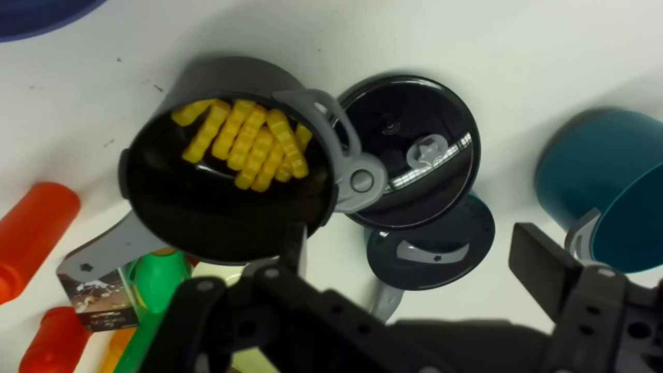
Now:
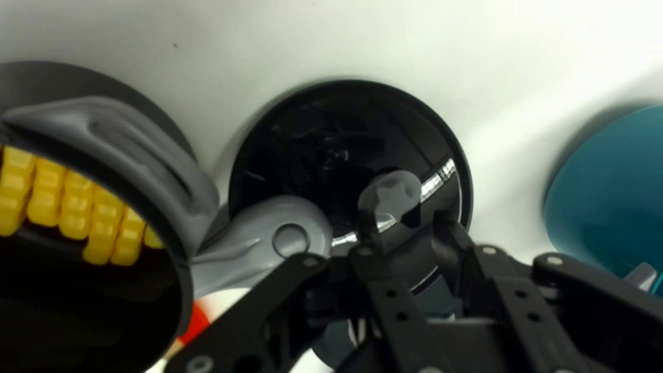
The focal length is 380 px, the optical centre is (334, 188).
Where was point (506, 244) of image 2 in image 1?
[506, 202]
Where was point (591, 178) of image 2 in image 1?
[568, 157]
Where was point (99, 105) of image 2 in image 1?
[323, 89]
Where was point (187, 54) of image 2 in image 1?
[324, 55]
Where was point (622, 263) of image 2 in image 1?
[581, 210]
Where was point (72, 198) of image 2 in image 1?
[241, 141]
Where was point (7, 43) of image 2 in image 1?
[221, 41]
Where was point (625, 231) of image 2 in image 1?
[585, 190]
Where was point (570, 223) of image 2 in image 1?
[552, 186]
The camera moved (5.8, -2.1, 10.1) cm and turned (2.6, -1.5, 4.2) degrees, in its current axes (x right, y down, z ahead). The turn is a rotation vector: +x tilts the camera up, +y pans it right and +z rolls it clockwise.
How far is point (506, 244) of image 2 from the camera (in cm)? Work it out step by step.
Match in image 1: (506, 202)
Lens distortion: small
With the camera's turn undone = (506, 202) rotated by (-2.6, 1.5, -4.2) degrees = (520, 206)
Disparity in y = 206 - 244 = -38 px
Pixels from centre = 206 - 188 = 18 px
Depth = (focal length × move down - pixels from centre × move ahead) / disparity = (380 × (-2.1) - 18 × 10.1) / (-38) = (-798 - 181.8) / (-38) = -979.8 / (-38) = 25.8 cm
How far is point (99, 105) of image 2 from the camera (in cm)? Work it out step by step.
Match in image 1: (323, 89)
Lens distortion: small
With the camera's turn undone = (323, 89) rotated by (-2.6, 1.5, -4.2) degrees = (326, 108)
Disparity in x = 326 - 99 = 227 px
Pixels from centre = 326 - 334 = -8 px
Depth = (focal length × move right - pixels from centre × move ahead) / disparity = (380 × 5.8 - (-8) × 10.1) / 227 = (2204 - (-80.8)) / 227 = 2284.8 / 227 = 10.1 cm
